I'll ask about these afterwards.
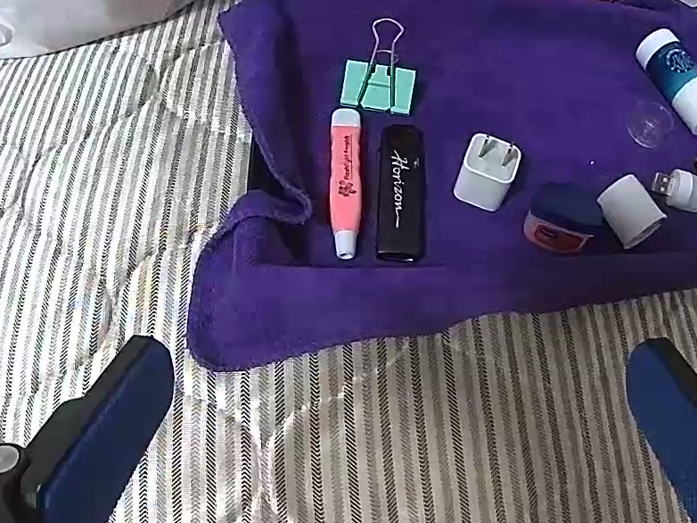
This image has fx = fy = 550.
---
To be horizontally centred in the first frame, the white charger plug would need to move left.
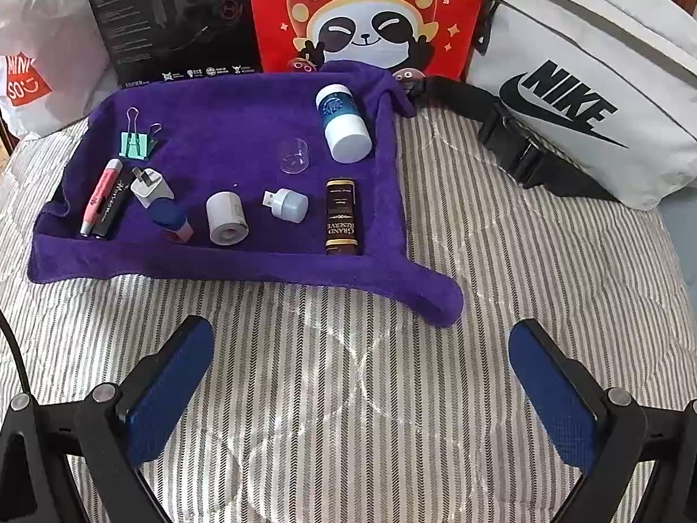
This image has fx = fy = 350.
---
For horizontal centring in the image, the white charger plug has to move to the right.
